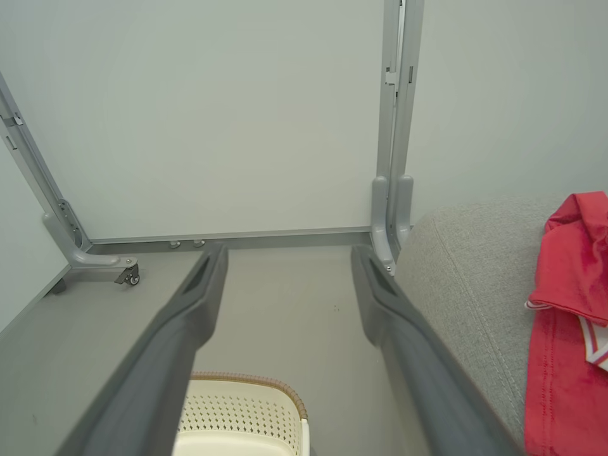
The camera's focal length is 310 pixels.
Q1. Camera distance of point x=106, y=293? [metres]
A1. 0.877 metres.

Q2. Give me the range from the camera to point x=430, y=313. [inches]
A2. 15.6 inches.

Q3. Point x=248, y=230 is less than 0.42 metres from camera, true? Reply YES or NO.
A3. NO.

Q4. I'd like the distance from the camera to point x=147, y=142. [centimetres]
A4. 80.3 centimetres.

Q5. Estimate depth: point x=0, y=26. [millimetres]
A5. 642 millimetres.

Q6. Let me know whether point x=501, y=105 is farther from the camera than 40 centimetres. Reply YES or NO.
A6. YES.

